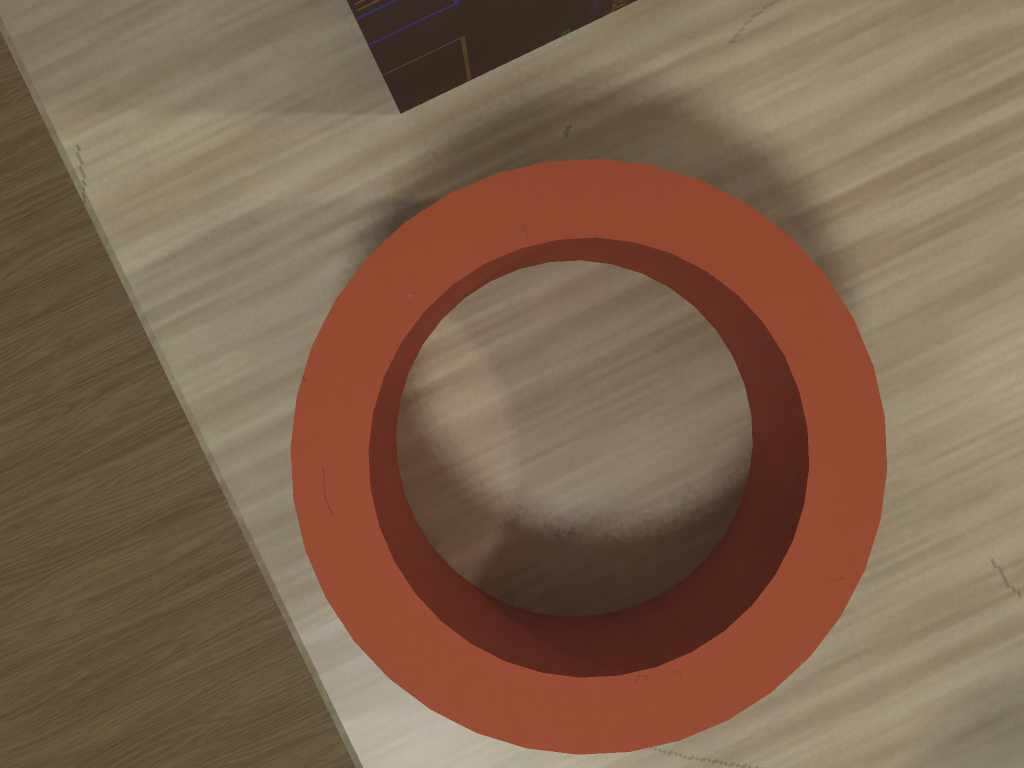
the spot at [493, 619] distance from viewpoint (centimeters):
23.1
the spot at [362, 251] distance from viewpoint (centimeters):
25.0
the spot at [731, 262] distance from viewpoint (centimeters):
20.2
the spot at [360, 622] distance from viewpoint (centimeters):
20.4
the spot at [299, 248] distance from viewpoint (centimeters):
25.0
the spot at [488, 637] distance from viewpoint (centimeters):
21.5
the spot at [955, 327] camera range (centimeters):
25.1
